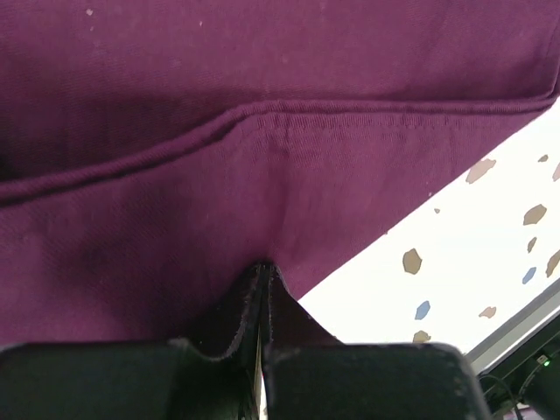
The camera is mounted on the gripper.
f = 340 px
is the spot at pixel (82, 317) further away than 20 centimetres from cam no
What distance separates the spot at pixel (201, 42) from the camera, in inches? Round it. ~4 inches
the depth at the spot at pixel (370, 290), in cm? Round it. ~19 centimetres
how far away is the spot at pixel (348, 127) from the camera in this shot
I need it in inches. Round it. ~5 inches
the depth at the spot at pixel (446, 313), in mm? ~231 millimetres
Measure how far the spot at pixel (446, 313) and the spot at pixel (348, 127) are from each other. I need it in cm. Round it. ~17 centimetres
